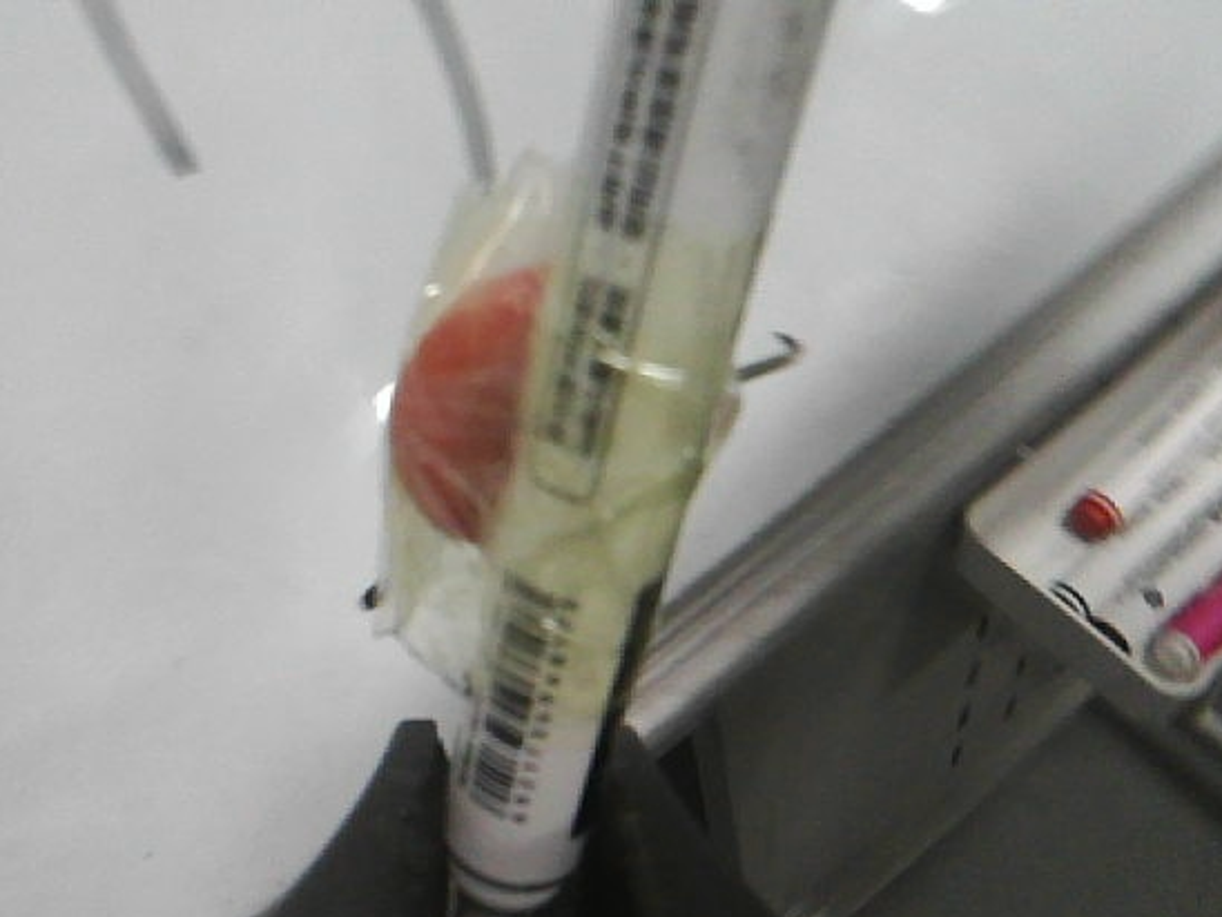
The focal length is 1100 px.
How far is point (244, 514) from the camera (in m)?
0.18
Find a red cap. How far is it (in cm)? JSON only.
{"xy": [1093, 518], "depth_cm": 37.9}
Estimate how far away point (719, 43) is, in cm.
7.3
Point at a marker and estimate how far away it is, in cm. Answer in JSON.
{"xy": [703, 88], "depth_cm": 7.5}
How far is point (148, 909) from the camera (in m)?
0.18
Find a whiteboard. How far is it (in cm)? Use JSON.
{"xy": [103, 697], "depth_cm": 17.4}
